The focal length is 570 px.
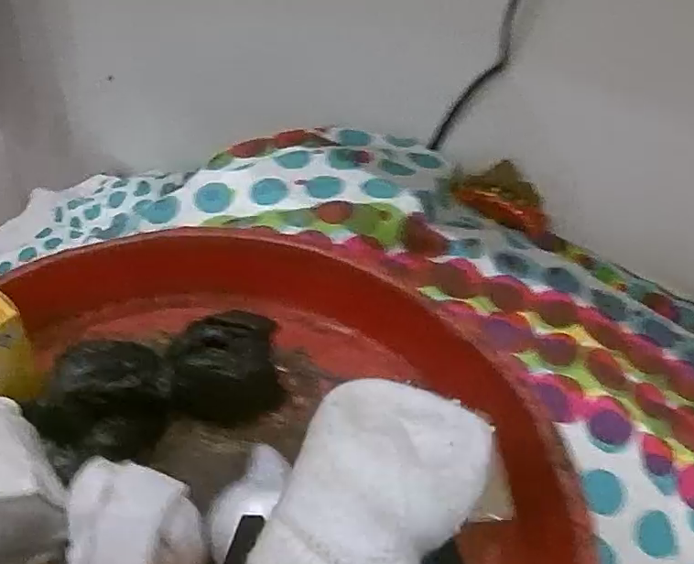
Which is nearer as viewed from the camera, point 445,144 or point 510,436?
point 510,436

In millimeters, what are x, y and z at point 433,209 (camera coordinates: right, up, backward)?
(58, 50, -374)

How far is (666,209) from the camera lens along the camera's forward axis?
1.070 feet

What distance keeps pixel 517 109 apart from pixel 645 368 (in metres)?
0.191

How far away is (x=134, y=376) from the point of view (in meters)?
0.224

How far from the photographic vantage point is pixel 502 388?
0.226 m

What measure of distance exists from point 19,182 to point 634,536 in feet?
3.851

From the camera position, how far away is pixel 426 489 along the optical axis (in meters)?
0.089

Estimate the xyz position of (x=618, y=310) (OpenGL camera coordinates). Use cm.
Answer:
(16.9, -1.3, -32.2)

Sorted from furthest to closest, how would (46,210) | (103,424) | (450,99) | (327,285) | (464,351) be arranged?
(46,210) > (450,99) > (327,285) > (464,351) > (103,424)

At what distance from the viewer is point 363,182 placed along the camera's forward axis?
366 mm

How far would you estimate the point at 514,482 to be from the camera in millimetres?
211

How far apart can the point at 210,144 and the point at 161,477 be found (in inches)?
18.54

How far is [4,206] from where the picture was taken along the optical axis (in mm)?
1147

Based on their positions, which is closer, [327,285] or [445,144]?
[327,285]

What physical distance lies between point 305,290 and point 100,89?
548 mm

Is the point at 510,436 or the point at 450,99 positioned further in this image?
the point at 450,99

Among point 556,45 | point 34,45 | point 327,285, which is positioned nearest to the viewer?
point 327,285

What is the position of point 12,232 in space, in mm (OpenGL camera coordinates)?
(-415, 79, -615)

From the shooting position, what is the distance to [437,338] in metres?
0.252

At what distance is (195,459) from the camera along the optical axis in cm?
22.5

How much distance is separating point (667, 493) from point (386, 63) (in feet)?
1.134

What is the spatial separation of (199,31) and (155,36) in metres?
0.076
